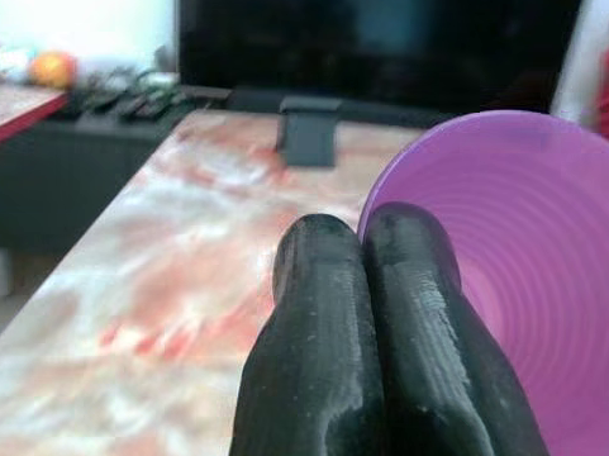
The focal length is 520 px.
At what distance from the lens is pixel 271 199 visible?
1.719 ft

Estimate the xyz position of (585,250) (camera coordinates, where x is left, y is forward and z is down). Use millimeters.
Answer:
(-72, 130, 6)

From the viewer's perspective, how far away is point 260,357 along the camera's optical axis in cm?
6.5

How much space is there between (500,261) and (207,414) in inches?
6.89

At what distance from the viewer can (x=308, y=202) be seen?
0.529 meters

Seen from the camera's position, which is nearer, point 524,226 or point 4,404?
point 524,226

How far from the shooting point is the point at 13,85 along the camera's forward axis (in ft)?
4.531

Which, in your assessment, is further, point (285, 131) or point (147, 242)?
point (285, 131)

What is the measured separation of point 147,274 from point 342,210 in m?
0.212

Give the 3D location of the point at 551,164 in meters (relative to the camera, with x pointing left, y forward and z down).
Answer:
(-0.060, 0.124, -0.016)

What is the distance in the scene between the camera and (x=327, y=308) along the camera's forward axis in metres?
0.067

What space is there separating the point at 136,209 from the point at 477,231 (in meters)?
0.384

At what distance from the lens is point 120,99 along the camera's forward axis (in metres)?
1.312

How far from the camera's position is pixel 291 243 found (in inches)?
3.61

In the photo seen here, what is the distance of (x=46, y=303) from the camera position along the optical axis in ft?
1.092

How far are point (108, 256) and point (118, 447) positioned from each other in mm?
184

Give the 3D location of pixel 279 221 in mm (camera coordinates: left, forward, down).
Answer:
(23, 479, -6)

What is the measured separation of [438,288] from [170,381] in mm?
239

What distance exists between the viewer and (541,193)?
132 mm

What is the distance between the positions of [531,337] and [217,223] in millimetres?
351

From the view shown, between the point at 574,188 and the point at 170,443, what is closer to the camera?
the point at 574,188

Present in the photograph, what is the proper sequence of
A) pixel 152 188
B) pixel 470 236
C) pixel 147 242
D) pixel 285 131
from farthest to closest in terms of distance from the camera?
pixel 285 131, pixel 152 188, pixel 147 242, pixel 470 236

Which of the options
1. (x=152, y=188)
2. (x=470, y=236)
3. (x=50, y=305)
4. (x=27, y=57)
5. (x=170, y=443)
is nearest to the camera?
(x=470, y=236)
